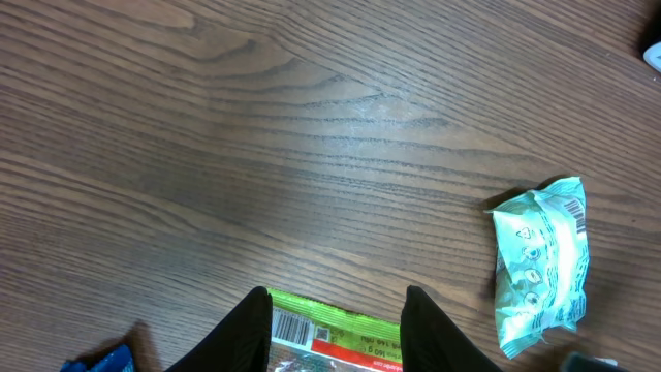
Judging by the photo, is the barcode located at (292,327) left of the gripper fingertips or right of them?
left
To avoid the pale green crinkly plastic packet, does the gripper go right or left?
left
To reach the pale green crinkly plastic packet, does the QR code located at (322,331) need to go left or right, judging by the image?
right
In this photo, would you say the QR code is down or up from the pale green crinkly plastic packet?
down
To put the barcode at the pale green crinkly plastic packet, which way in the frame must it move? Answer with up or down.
up
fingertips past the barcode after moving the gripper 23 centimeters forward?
yes
